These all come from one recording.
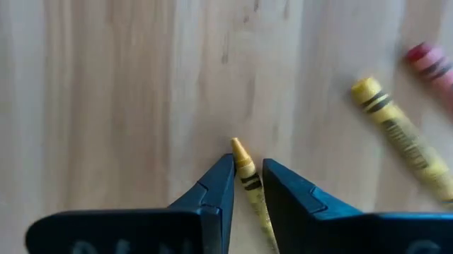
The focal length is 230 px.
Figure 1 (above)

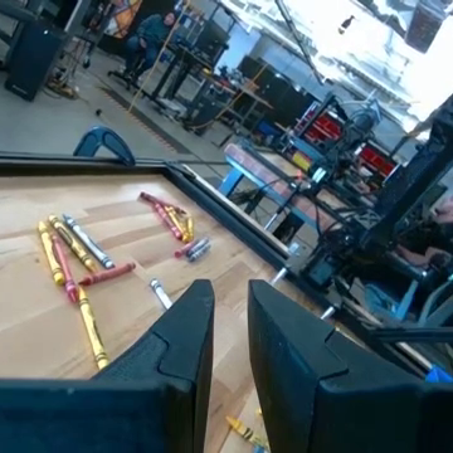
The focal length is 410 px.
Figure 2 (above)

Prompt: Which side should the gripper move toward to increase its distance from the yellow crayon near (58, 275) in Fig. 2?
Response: right

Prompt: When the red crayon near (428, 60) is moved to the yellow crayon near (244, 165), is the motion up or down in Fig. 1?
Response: down

